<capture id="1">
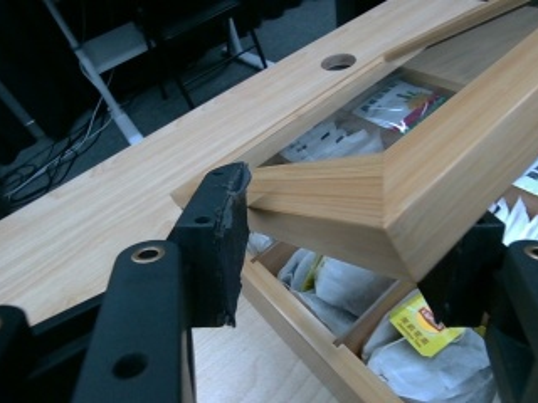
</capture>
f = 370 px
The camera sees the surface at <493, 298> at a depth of 0.075 m.
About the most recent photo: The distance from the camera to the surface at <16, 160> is 1.938 m.
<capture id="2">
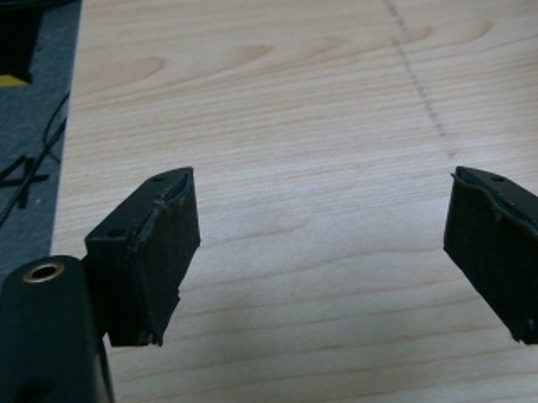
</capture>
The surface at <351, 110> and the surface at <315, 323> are 0.091 m apart.
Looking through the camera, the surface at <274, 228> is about 0.130 m away.
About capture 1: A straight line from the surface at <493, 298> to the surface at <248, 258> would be 0.155 m long.
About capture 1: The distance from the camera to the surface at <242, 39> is 2.310 m.
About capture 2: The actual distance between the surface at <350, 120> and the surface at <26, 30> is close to 1.333 m.
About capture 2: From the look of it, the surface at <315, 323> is 0.113 m from the camera.
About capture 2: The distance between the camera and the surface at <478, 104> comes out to 0.154 m.
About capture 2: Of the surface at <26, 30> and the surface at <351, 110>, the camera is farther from the surface at <26, 30>.
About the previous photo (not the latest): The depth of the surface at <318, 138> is 0.295 m.
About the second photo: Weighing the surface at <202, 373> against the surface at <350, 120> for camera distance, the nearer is the surface at <202, 373>.
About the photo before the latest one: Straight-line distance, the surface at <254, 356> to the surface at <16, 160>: 2.130 m.
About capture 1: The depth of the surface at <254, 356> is 0.252 m.
